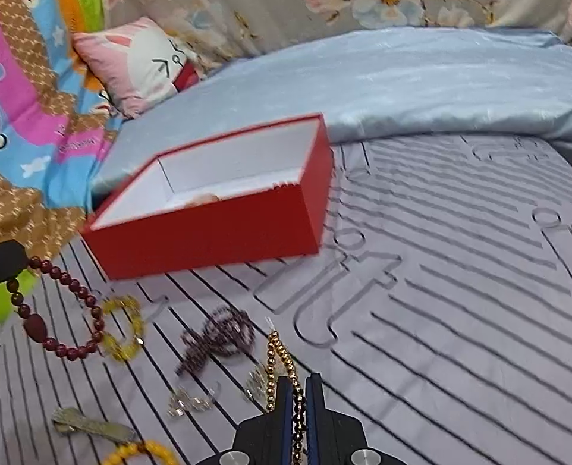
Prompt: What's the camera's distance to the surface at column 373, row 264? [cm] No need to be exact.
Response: 27 cm.

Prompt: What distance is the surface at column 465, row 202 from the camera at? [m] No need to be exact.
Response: 0.30 m.

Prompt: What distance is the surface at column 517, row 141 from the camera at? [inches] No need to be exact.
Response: 16 in.

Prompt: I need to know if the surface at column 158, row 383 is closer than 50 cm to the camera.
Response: Yes.

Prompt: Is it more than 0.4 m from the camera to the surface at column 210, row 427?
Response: No.

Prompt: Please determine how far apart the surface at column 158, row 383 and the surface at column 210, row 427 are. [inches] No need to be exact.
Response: 2 in.

